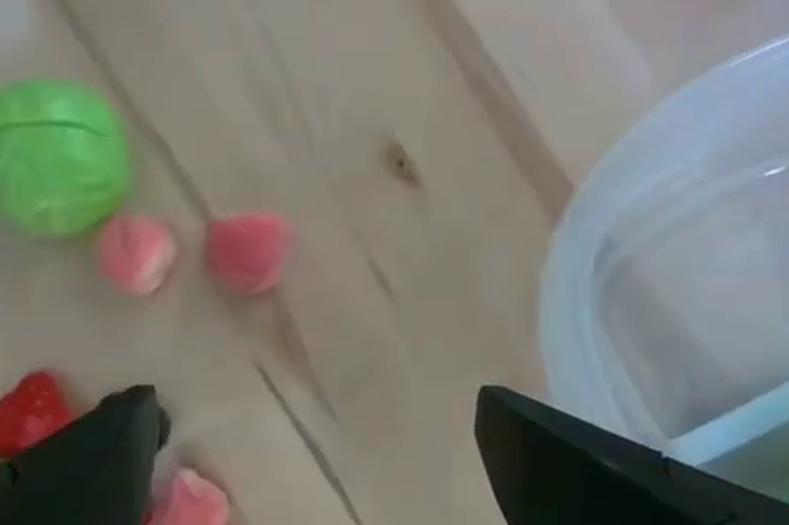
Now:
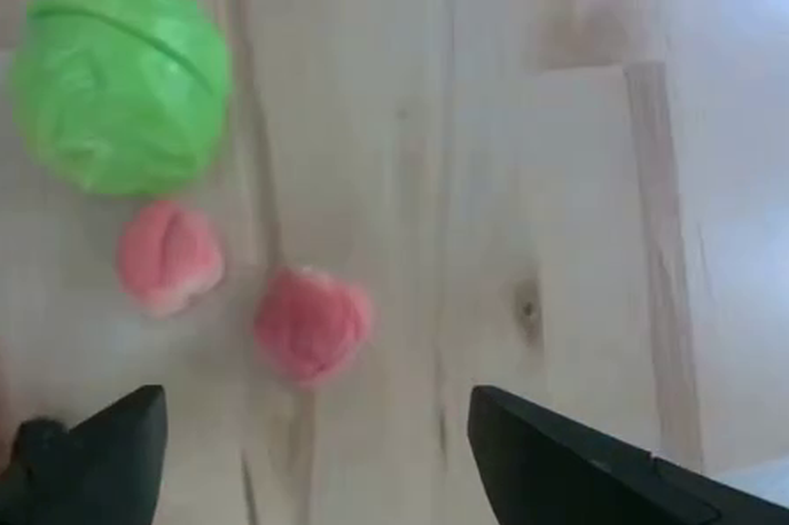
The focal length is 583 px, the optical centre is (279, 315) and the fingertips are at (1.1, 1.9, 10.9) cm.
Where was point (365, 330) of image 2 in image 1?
[287, 235]
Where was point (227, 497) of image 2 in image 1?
[254, 391]
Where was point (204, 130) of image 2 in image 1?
[111, 159]
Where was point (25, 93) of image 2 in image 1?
out of view
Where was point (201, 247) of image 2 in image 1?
[148, 234]
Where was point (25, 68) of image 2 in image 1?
out of view
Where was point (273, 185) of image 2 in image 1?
[183, 170]
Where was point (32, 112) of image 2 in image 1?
[4, 202]
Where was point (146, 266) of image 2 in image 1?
[122, 265]
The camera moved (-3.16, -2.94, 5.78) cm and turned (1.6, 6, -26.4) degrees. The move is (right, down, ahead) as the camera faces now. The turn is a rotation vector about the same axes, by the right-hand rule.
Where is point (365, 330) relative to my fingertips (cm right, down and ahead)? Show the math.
In image 1: (287, 235)
Lens distortion: small
Corrected for the turn = (287, 235) rotated by (-1.6, -6, 26.4) degrees = (259, 249)
Shift in x = 259 - 365 = -106 px
Pixels from centre = 259 - 279 = -20 px
Depth = (focal length * move right - pixels from centre * move ahead) / shift = (583 * (-3.16) - (-20) * 5.78) / (-106) = (-1842.28 - (-115.6)) / (-106) = -1726.68 / (-106) = 16.3 cm
Right of the camera = (x - centre x) * depth / focal length = (365 - 279) * 16.3 / 583 = 2.4 cm
Down from the camera = (y - centre y) * depth / focal length = (330 - 315) * 16.3 / 583 = 0.4 cm
From the fingertips = (right, down, depth) - fingertips = (2.4, 0.4, 16.3) - (1.1, 1.9, 10.9) = (1.3, -1.5, 5.4) cm
Would the fingertips close on that exact spot? no
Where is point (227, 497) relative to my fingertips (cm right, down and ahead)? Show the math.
In image 1: (254, 391)
Lens distortion: small
Corrected for the turn = (254, 391) rotated by (-1.6, -6, 26.4) degrees = (159, 375)
Shift in y = 375 - 497 = -122 px
Pixels from centre = 375 - 315 = 60 px
Depth = (focal length * move down - pixels from centre * move ahead) / shift = (583 * (-2.94) - 60 * 5.78) / (-122) = (-1714.02 - 346.8) / (-122) = -2060.82 / (-122) = 16.9 cm
Right of the camera = (x - centre x) * depth / focal length = (227 - 279) * 16.9 / 583 = -1.5 cm
Down from the camera = (y - centre y) * depth / focal length = (497 - 315) * 16.9 / 583 = 5.3 cm
From the fingertips = (right, down, depth) - fingertips = (-1.5, 5.3, 16.9) - (1.1, 1.9, 10.9) = (-2.6, 3.4, 6.0) cm
Would the fingertips close on that exact spot? no
